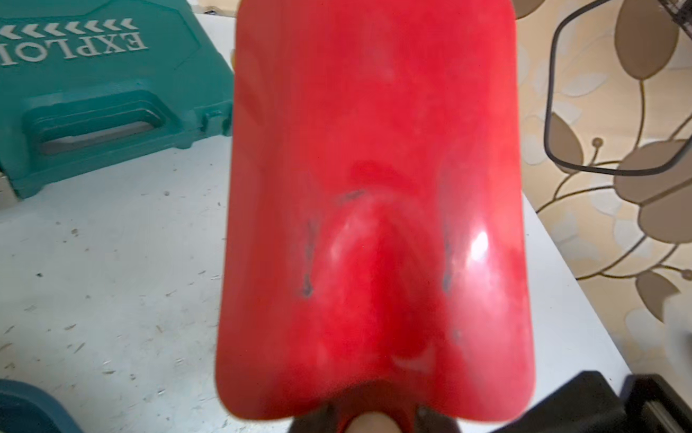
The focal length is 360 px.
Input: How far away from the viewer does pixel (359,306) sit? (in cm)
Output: 8.0 cm
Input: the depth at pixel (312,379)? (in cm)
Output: 7.9 cm
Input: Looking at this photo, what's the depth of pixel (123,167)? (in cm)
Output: 33.5 cm
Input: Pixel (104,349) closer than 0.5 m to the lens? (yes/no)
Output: yes
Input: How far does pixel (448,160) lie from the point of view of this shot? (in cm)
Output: 7.5 cm
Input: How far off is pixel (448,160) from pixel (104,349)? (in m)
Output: 0.298 m
